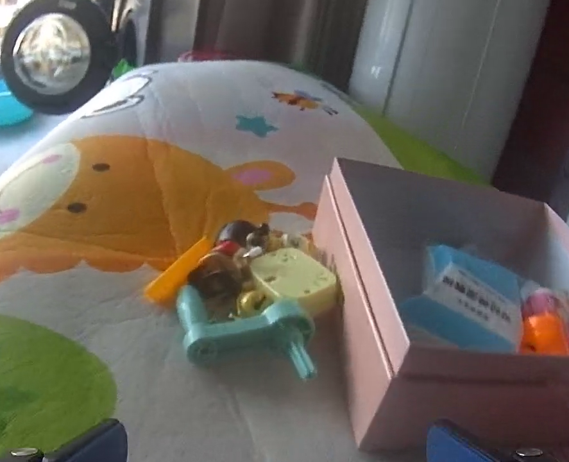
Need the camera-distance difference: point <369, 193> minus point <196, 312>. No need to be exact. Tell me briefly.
By about 0.09 m.
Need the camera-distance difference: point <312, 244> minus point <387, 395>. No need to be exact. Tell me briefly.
By about 0.15 m.
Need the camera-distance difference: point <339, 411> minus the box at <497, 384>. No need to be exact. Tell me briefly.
By about 0.04 m.
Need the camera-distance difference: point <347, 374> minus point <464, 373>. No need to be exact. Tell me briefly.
By about 0.06 m.
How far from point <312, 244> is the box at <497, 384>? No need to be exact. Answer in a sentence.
They're about 0.17 m apart.
